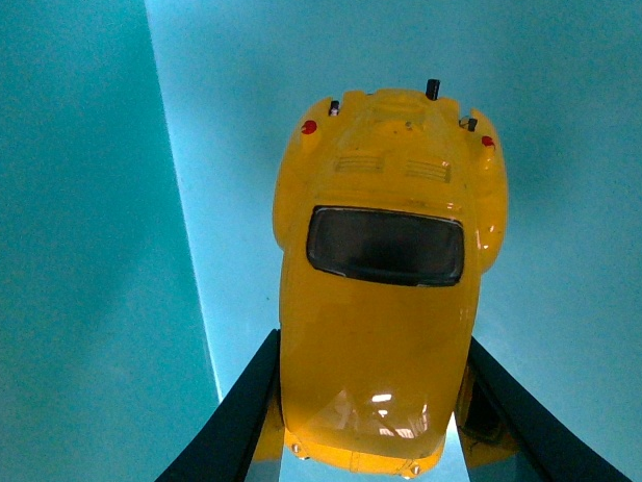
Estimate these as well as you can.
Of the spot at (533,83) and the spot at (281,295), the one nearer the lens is the spot at (281,295).
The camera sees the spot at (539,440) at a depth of 7 centimetres.
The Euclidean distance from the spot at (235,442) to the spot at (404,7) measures 14 centimetres.
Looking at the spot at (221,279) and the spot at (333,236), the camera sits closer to the spot at (333,236).
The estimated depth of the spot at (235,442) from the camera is 6 centimetres.
